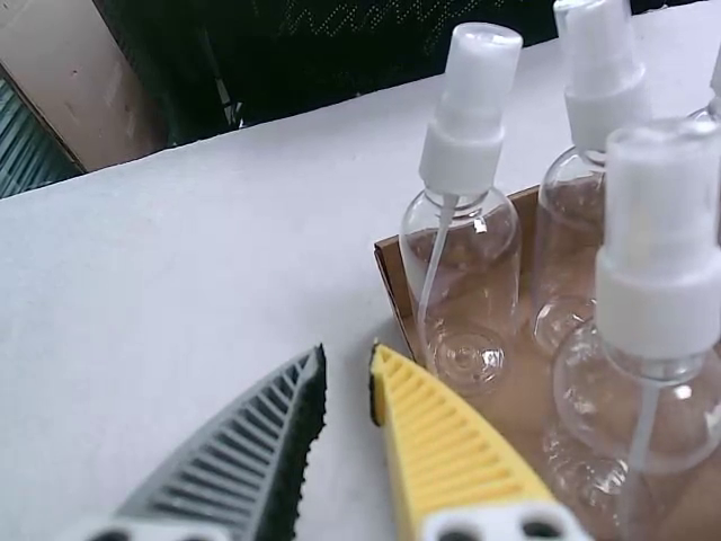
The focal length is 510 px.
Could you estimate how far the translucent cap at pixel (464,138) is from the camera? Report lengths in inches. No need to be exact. 5 inches
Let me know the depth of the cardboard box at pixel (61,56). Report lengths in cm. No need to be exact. 89 centimetres
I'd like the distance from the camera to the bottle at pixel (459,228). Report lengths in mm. 159 millimetres
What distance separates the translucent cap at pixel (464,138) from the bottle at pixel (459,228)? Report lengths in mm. 31 millimetres
